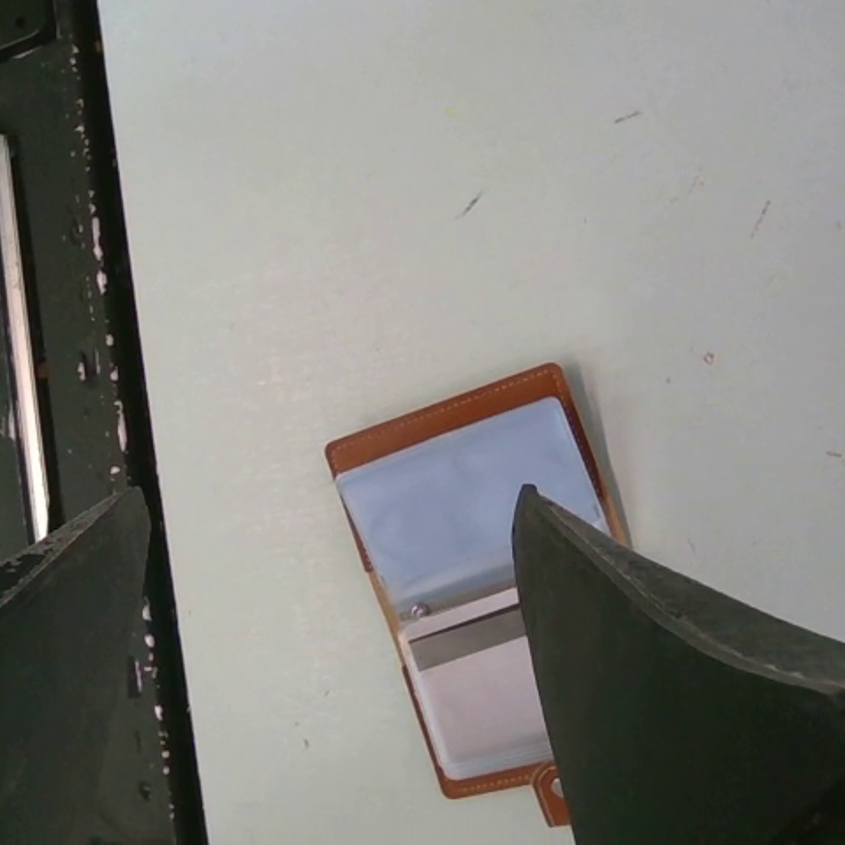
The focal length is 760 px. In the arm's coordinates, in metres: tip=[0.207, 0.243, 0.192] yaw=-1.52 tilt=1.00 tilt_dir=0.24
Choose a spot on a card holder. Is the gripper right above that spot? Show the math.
Card holder: pixel (463, 511)
Going straight down, the gripper lands at: (447, 496)
Gap right in the picture ≈ 0.006 m
Gap up in the picture ≈ -0.006 m
Picture right, in the arm's axes = (cos(yaw), sin(yaw)) = (cos(-1.52), sin(-1.52)) = (0.051, -0.999)
Picture up, in the arm's axes = (-sin(yaw), cos(yaw)) = (0.999, 0.051)
Move = gap right * picture right + gap up * picture up = 0.006 * (0.051, -0.999) + (-0.006) * (0.999, 0.051) = (-0.006, -0.006) m
Goal = tip + move = (0.207, 0.243) + (-0.006, -0.006) = (0.201, 0.237) m
Length of the move = sqrt((-0.006)^2 + (-0.006)^2) = 0.008 m
Lined up (within 0.02 m)? 0.008 < 0.02, so yes
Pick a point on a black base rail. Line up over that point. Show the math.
Black base rail: pixel (23, 352)
Going straight down, the gripper lands at: (447, 496)
Gap right in the picture ≈ -0.219 m
Gap up in the picture ≈ 0.072 m
Picture right, in the arm's axes = (cos(yaw), sin(yaw)) = (cos(-1.52), sin(-1.52)) = (0.051, -0.999)
Picture up, in the arm's axes = (-sin(yaw), cos(yaw)) = (0.999, 0.051)
Move = gap right * picture right + gap up * picture up = -0.219 * (0.051, -0.999) + 0.072 * (0.999, 0.051) = (0.061, 0.222) m
Goal = tip + move = (0.207, 0.243) + (0.061, 0.222) = (0.268, 0.465) m
Length of the move = sqrt(0.061^2 + 0.222^2) = 0.230 m
Lined up before moving (within 0.02 m)? 0.230 >= 0.02, so no
